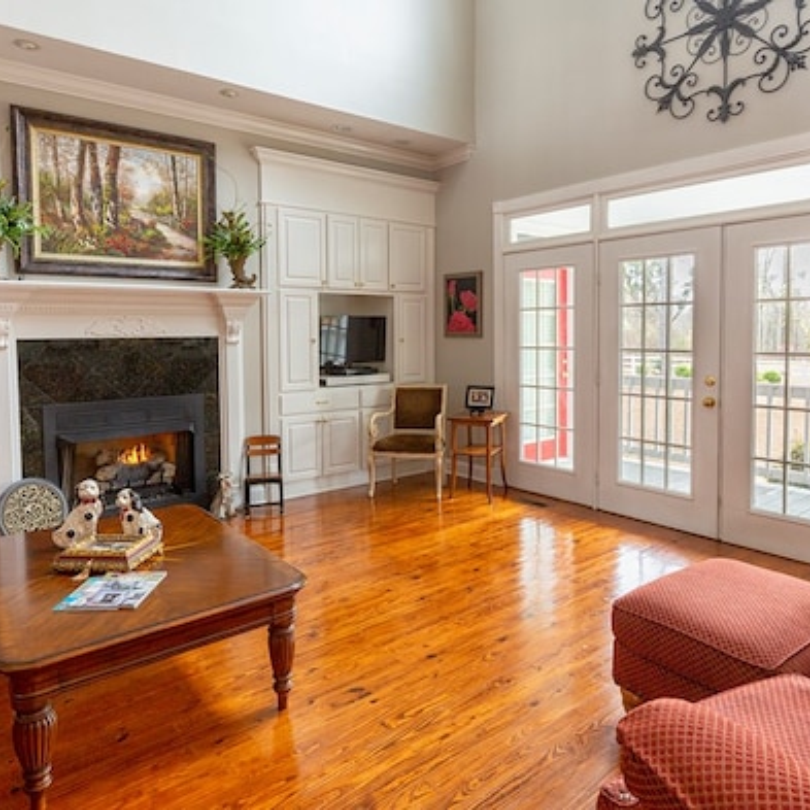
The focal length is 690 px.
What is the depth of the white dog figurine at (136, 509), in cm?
263.7
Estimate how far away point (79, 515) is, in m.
2.590
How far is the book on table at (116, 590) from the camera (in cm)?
227.1
